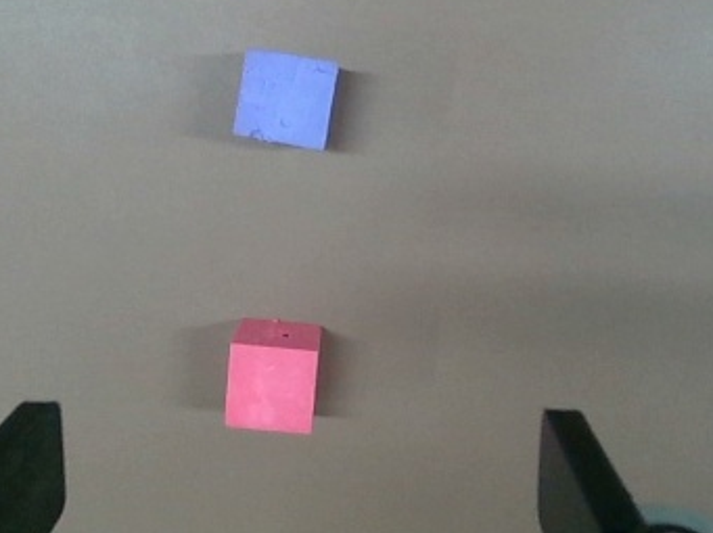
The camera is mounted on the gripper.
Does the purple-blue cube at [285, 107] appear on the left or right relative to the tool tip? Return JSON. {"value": "left"}
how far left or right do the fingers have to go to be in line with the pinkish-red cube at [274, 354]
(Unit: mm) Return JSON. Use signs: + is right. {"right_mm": -43}
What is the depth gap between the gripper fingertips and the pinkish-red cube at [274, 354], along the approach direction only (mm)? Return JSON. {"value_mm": 374}
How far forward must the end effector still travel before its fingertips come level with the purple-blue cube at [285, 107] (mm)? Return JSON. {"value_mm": 378}
